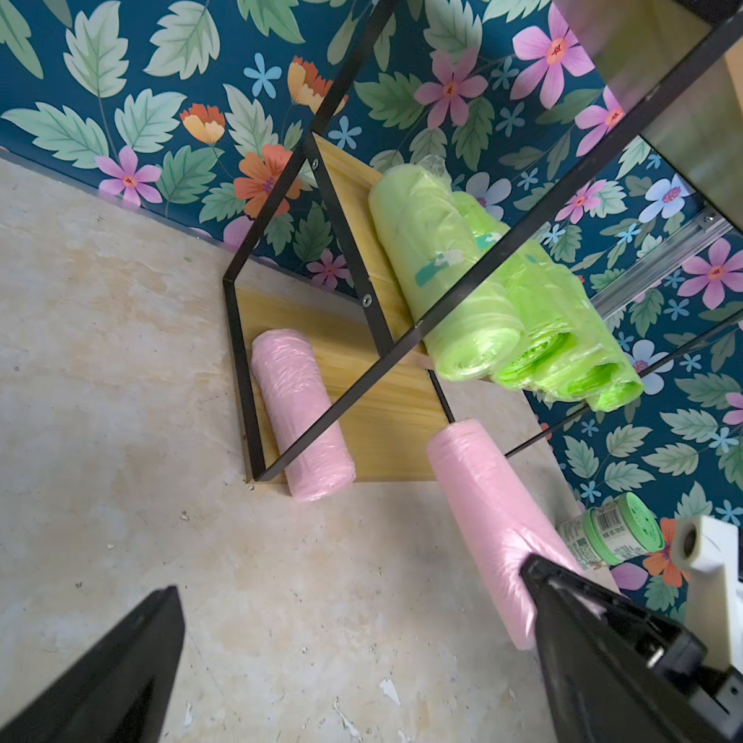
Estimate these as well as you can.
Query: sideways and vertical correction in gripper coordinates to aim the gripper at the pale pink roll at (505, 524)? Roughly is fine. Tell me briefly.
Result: Move 0.09 metres right and 0.11 metres down.
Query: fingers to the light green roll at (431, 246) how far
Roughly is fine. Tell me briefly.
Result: approx 0.19 metres
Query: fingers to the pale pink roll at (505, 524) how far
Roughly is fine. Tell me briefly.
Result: approx 0.19 metres
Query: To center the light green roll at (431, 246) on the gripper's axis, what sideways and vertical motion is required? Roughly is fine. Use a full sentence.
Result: It's 0.04 metres right and 0.04 metres up in the gripper's frame.
